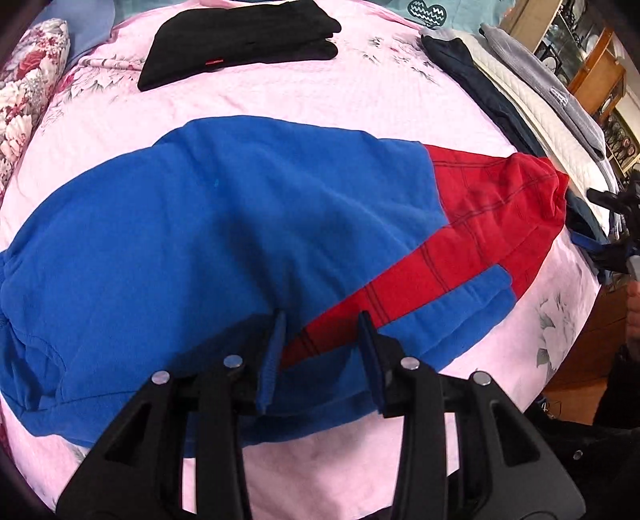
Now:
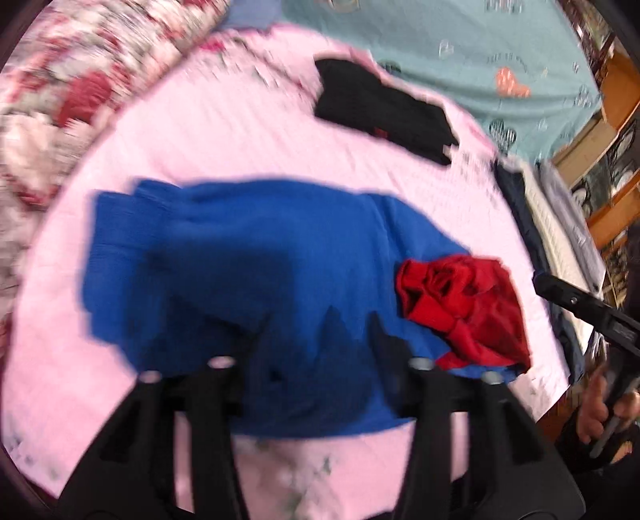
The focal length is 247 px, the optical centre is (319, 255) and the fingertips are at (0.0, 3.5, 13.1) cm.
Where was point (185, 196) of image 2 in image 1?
[7, 256]
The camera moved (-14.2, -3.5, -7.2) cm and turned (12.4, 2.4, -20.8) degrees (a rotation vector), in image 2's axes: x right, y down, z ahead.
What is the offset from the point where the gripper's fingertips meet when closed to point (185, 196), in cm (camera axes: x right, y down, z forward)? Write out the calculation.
Same point in image 1: (7, 256)
Lens distortion: too large to triangulate
Depth ≈ 14.1 cm
Right of the camera ≈ -8.8 cm
Down from the camera ≈ -3.9 cm
Offset = (right, down, depth) − fingertips = (-8.8, -3.9, 14.1) − (0.0, 3.5, 13.1) = (-8.8, -7.4, 1.0) cm
Would closing now pinch that exact spot? no
